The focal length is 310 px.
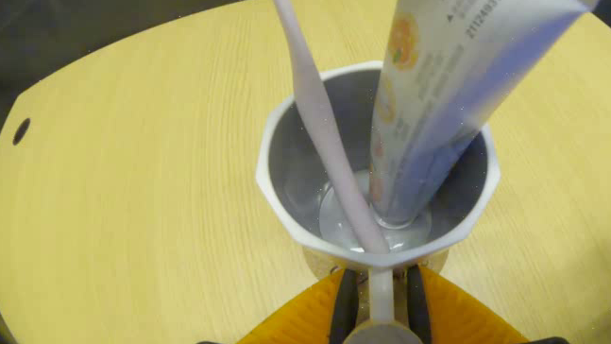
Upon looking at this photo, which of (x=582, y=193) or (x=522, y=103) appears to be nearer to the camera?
(x=582, y=193)

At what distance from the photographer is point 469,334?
7.3cm

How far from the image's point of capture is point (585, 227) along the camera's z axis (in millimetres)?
148

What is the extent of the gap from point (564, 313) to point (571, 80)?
270mm

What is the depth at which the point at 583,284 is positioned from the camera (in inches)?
5.09

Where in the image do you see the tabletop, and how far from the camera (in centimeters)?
[146, 179], 25.5 centimeters

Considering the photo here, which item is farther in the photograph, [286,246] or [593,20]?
[593,20]

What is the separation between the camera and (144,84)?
0.335 m

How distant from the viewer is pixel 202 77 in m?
0.314

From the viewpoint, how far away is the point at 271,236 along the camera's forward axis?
0.671 feet

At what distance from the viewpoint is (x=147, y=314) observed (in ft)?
0.626

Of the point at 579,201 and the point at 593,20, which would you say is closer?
the point at 579,201

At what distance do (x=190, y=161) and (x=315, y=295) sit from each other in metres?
0.186

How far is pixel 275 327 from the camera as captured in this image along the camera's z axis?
0.094 meters

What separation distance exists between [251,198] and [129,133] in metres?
0.183

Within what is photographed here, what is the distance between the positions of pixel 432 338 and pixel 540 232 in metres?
0.148

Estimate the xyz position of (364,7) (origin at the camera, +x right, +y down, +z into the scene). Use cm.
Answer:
(6.6, -24.3, 33.4)

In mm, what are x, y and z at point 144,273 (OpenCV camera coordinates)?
(-136, 94, 209)
